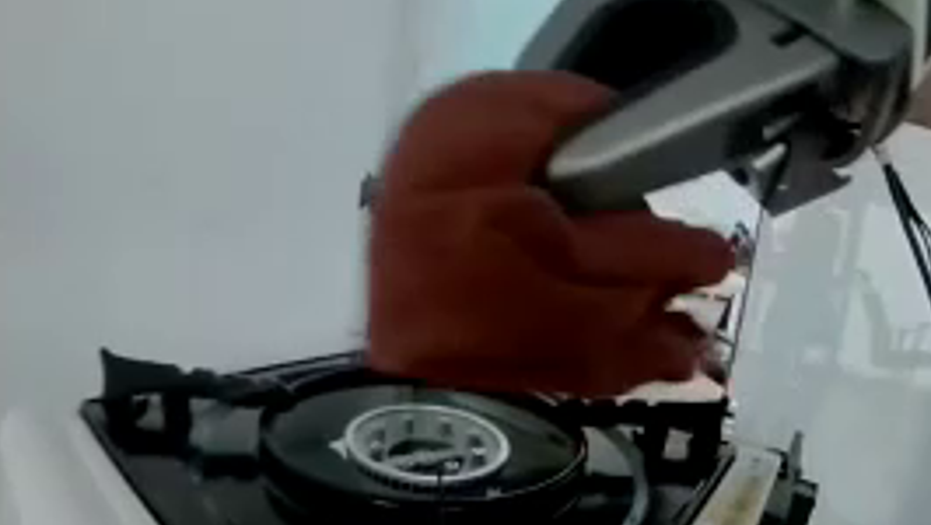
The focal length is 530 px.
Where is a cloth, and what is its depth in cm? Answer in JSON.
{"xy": [491, 288], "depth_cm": 14.2}
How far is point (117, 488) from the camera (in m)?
0.142
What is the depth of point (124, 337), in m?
0.813
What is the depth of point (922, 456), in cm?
175.3
